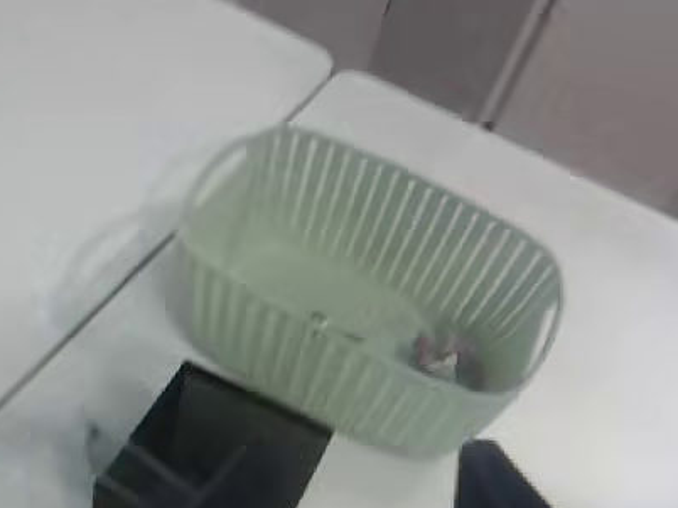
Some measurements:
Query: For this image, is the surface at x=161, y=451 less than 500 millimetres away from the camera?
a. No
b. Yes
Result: b
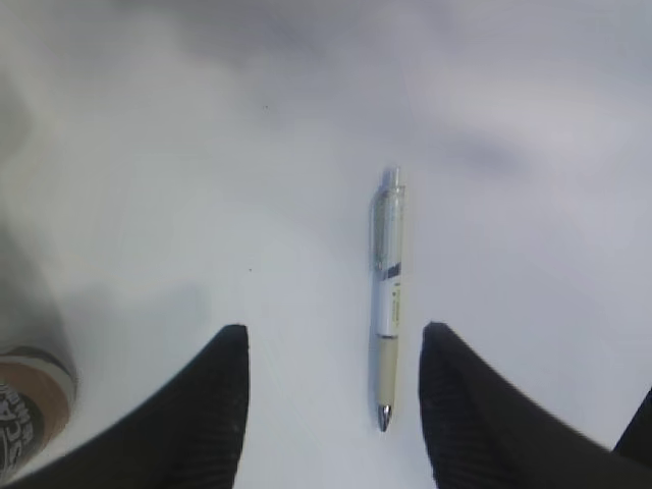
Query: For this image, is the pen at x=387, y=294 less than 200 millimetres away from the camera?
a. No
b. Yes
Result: a
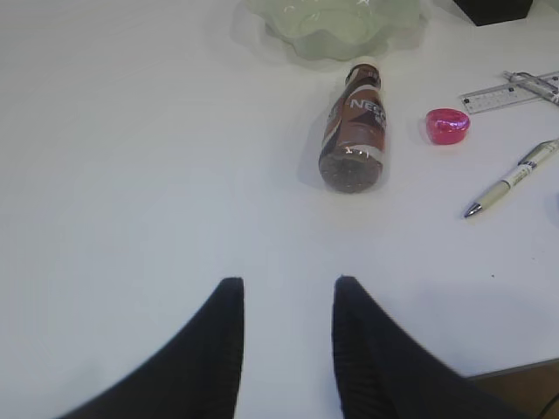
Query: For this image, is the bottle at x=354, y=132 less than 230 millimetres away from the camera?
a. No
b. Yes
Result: a
